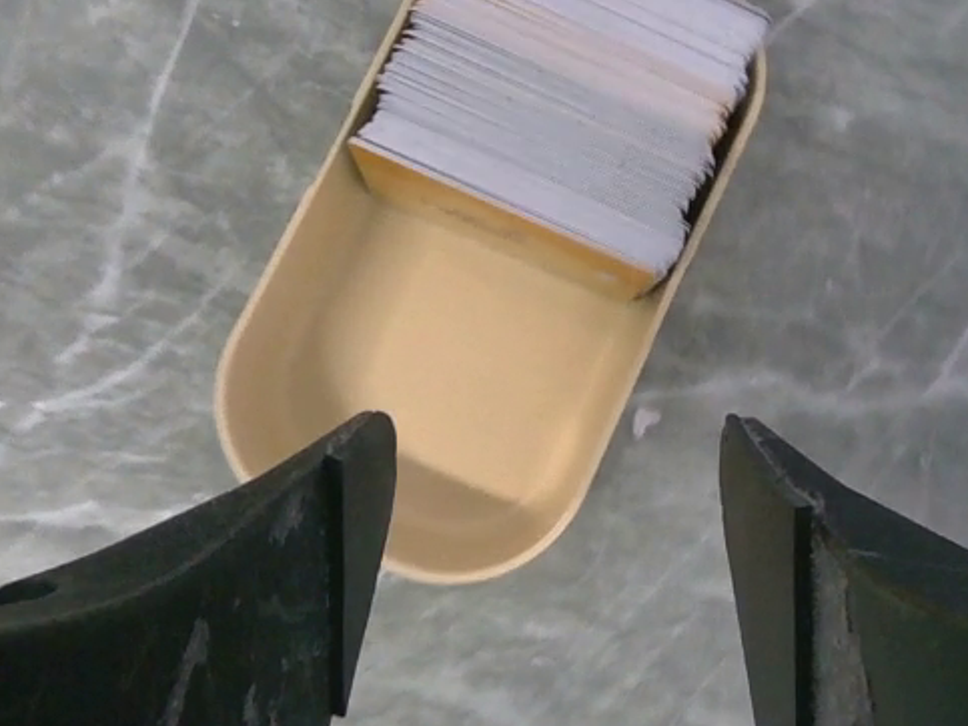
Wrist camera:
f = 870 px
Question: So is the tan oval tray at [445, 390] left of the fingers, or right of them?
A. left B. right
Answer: A. left

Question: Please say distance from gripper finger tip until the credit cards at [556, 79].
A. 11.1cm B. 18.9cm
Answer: A. 11.1cm

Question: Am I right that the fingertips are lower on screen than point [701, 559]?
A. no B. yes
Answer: A. no

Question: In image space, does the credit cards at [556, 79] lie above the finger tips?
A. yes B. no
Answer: A. yes

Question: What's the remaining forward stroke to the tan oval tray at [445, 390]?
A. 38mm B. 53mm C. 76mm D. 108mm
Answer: C. 76mm

